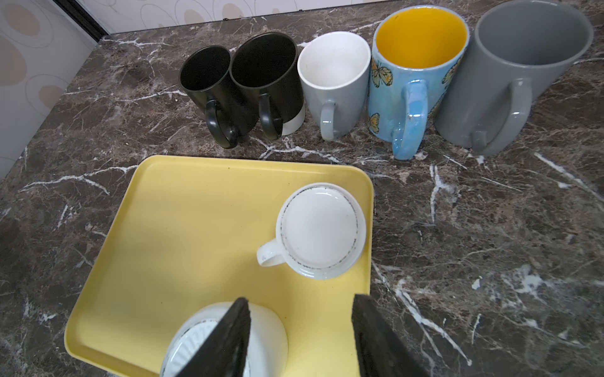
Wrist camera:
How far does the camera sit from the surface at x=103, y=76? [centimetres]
51.5 cm.
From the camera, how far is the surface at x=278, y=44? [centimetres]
27.7 cm.
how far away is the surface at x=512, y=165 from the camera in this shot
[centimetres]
25.1 cm.
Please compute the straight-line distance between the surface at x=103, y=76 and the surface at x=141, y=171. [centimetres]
35.2 cm.
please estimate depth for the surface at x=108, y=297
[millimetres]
293 mm.
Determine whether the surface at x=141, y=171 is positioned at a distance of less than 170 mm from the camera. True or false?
False.
